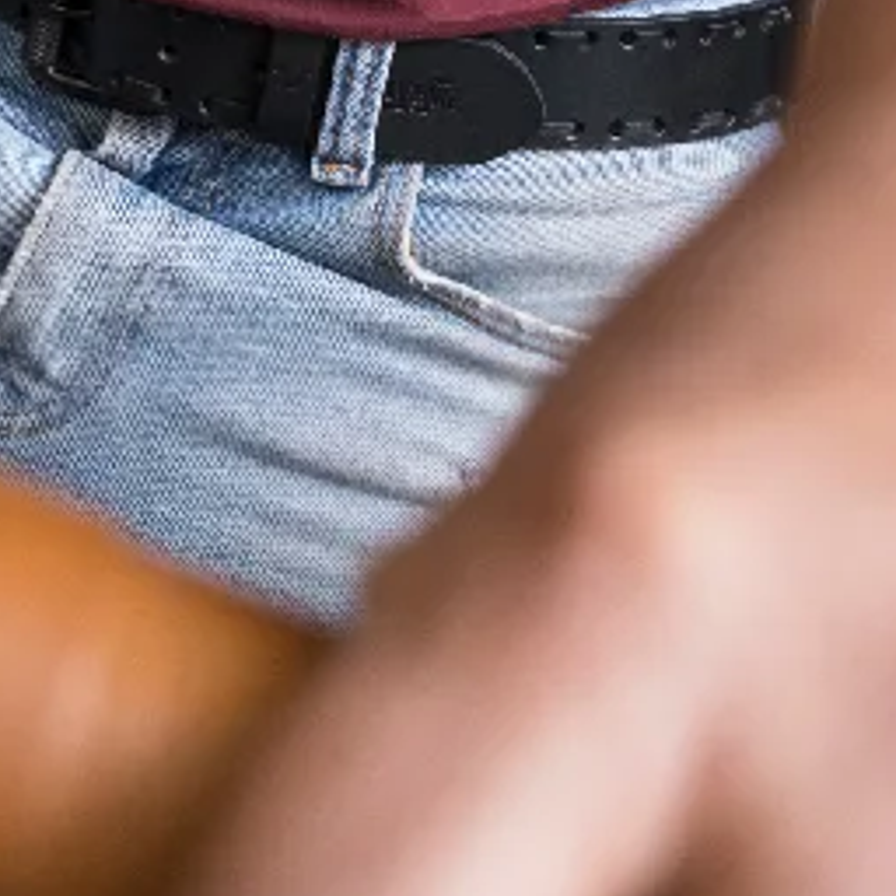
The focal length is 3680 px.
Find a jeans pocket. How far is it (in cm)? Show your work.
Location: (554, 232)
Opposite edges: (393, 271), (771, 148)
Size in the image = sqrt((771 - 393)**2 + (271 - 148)**2) = 398 px
True size ~ 12.0 cm
Depth = focal length * true size / size in the image = 3680 * 12.0 / 398 = 111.0 cm
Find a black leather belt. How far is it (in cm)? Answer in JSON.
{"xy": [292, 61], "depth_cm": 111.1}
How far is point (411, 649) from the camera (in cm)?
61.5
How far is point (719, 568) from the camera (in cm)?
61.0
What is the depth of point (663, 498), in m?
0.612
